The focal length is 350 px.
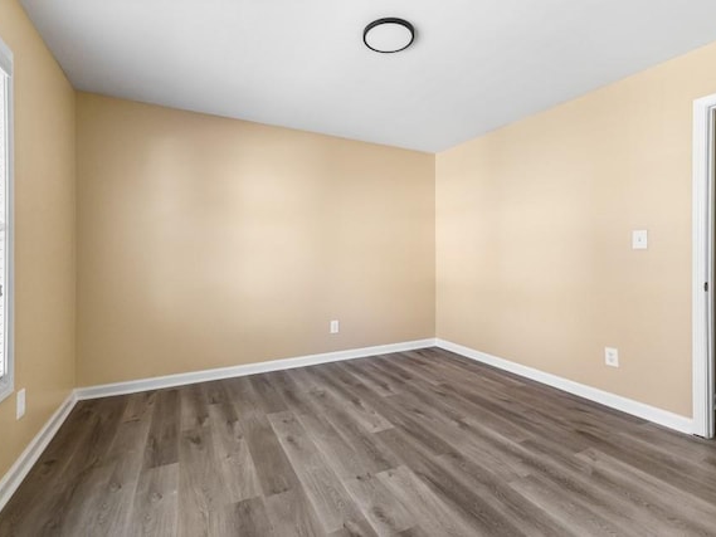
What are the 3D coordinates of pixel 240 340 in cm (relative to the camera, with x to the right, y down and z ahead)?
(-109, 67, 327)

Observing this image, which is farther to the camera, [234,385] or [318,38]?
[234,385]

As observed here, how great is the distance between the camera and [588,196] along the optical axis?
2.65 meters

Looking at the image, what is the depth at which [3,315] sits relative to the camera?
62.9 inches

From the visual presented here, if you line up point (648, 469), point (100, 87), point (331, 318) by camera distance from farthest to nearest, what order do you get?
point (331, 318), point (100, 87), point (648, 469)

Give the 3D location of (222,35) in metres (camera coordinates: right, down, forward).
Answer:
(-0.79, -1.36, 2.04)

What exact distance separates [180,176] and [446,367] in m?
3.03

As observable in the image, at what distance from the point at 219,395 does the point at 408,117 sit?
291 cm

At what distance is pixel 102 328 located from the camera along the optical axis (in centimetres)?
279

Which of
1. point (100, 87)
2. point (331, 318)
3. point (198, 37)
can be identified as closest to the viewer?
point (198, 37)

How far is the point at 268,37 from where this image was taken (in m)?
2.05

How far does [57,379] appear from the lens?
7.57 feet

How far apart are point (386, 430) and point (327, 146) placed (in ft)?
9.16

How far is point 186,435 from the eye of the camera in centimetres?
216

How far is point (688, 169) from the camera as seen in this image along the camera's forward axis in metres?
2.10

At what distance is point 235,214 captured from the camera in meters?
3.24

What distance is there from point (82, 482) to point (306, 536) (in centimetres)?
119

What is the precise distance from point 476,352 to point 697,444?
6.11ft

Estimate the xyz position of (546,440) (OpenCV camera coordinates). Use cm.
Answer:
(113, 103, 204)

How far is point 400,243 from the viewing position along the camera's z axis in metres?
4.09

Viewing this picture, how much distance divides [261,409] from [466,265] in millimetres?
2544

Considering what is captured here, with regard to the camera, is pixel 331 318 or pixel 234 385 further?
pixel 331 318

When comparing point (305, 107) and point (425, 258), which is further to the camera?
point (425, 258)
